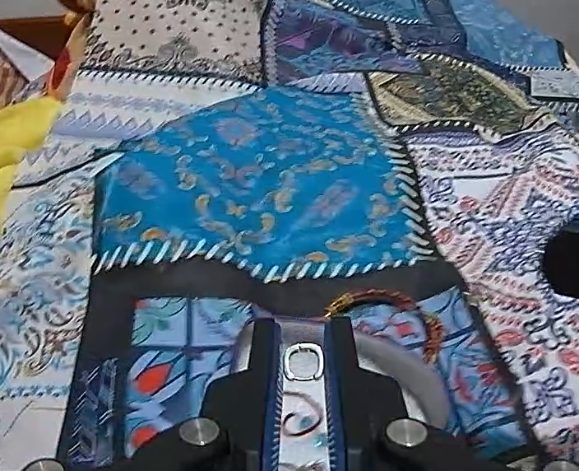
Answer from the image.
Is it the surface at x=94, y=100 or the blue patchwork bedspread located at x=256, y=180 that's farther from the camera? surface at x=94, y=100
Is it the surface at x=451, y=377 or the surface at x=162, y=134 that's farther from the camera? surface at x=162, y=134
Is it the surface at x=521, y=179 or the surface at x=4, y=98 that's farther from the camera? surface at x=4, y=98
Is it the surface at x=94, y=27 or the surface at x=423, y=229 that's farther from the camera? surface at x=94, y=27
